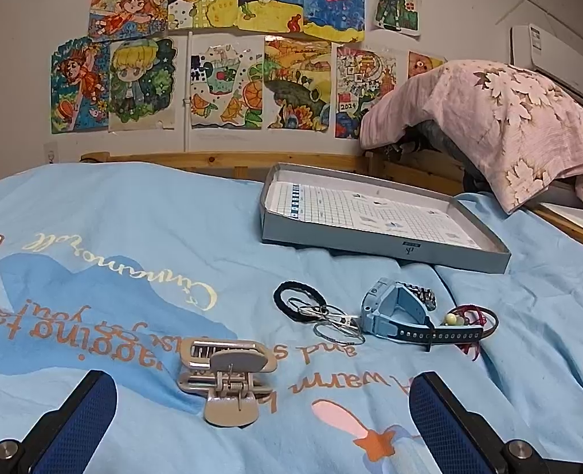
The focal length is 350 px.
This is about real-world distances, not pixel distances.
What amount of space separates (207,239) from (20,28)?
140.1 centimetres

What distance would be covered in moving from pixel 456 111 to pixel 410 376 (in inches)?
28.41

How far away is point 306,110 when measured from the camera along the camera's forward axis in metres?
1.288

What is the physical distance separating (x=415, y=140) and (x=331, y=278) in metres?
0.850

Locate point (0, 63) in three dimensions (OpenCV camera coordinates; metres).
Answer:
(-1.145, -0.760, 0.939)

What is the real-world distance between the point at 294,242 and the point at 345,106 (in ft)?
3.442

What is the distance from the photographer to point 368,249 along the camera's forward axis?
1.391 ft

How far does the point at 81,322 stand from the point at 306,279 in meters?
0.237

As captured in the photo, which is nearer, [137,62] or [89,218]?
[89,218]

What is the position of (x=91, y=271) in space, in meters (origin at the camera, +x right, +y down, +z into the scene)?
(-0.174, 0.027, 0.272)

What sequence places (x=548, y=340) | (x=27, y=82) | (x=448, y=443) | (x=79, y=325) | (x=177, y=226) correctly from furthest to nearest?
(x=27, y=82), (x=177, y=226), (x=548, y=340), (x=79, y=325), (x=448, y=443)

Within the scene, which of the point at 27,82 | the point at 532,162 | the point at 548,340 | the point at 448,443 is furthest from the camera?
the point at 27,82

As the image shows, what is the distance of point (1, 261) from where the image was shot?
219mm

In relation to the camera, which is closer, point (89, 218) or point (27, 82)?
point (89, 218)

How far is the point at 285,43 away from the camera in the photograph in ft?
3.907

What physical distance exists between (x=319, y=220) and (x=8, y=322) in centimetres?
40.1

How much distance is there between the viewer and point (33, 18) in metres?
0.921

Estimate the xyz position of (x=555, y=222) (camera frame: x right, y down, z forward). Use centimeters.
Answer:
(52.9, -4.5, 56.1)

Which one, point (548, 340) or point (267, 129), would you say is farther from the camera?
point (267, 129)

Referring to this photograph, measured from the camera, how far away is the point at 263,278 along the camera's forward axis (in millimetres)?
363

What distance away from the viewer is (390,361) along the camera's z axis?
252mm

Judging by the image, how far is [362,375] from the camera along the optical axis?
0.225 metres

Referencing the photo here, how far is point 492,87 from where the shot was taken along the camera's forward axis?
673 mm
